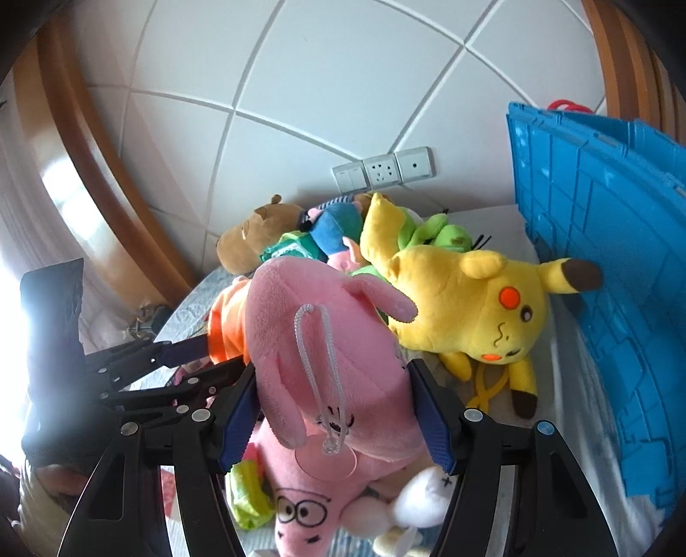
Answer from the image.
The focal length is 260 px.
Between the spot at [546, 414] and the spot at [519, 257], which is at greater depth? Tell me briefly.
Probably the spot at [519, 257].

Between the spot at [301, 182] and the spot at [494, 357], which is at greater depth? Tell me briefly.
Probably the spot at [301, 182].

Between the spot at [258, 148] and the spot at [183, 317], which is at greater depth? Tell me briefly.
Probably the spot at [183, 317].

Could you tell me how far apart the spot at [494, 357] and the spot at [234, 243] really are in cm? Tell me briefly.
64.8cm

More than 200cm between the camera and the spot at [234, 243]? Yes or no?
No.

